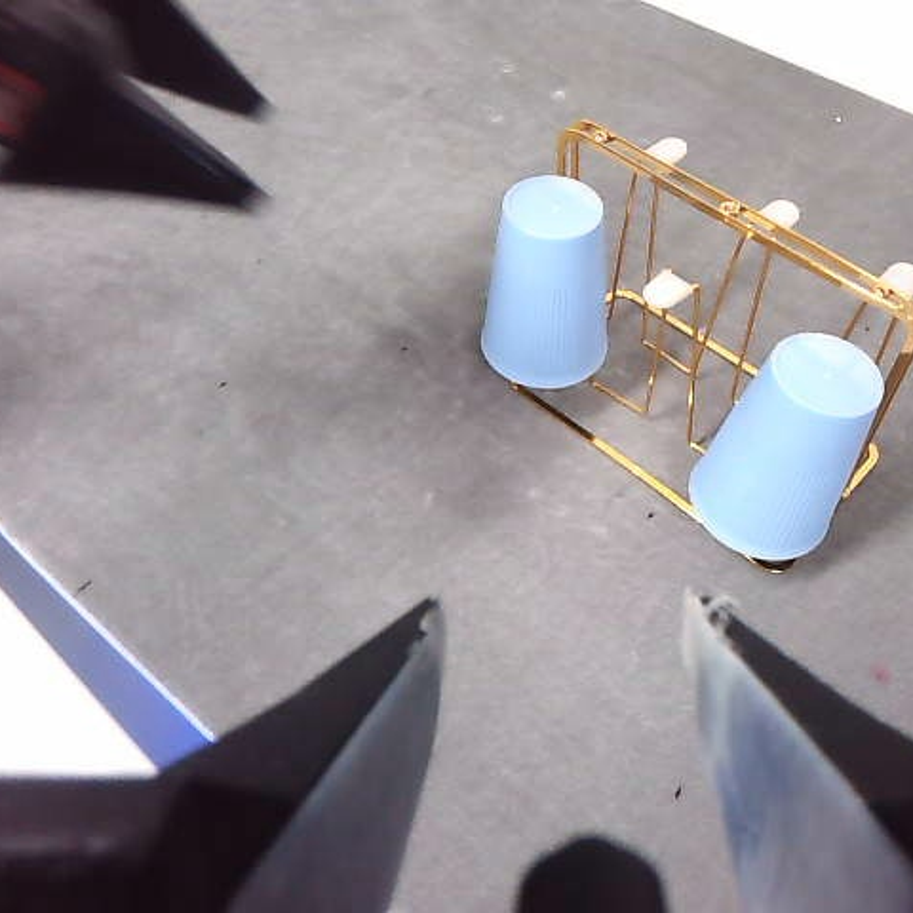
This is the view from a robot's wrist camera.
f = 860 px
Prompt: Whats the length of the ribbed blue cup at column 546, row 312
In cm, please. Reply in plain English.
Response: It comes to about 12.1 cm.

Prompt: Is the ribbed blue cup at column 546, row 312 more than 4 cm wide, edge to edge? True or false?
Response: true

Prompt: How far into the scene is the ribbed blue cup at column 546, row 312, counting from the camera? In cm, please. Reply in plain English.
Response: I'd say 47.9 cm.

